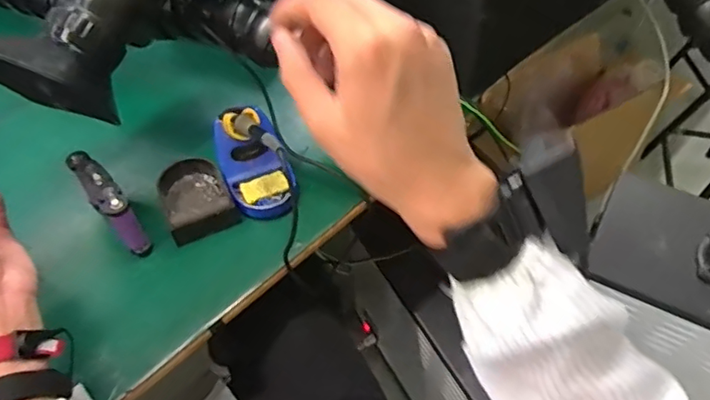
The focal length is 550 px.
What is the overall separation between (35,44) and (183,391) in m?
0.84

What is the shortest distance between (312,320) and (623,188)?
25.92 inches

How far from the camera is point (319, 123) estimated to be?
0.30 metres

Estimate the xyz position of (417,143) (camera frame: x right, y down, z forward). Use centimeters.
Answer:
(3.3, -3.0, 28.9)

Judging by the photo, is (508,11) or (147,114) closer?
(508,11)

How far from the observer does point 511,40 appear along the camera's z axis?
0.72m

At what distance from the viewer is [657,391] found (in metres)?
0.32

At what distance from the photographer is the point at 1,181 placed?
789mm

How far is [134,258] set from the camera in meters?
0.63

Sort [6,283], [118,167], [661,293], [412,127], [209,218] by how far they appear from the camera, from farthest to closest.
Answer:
[661,293]
[118,167]
[209,218]
[6,283]
[412,127]

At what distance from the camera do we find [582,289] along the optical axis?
11.94 inches

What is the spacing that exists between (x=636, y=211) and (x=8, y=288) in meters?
0.94

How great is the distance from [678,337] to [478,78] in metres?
0.58

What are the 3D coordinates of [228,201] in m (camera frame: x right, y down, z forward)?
(-0.147, 0.001, 0.643)

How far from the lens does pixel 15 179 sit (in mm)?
791

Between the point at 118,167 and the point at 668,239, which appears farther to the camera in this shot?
the point at 668,239

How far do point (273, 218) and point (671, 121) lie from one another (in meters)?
1.44

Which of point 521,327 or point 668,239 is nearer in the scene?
point 521,327

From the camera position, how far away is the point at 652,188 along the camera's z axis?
1.00 meters

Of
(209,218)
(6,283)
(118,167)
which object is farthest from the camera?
(118,167)

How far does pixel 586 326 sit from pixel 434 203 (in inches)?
4.12

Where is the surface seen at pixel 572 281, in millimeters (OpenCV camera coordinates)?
(119, 45, 304)

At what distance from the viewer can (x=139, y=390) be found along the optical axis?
21.30 inches
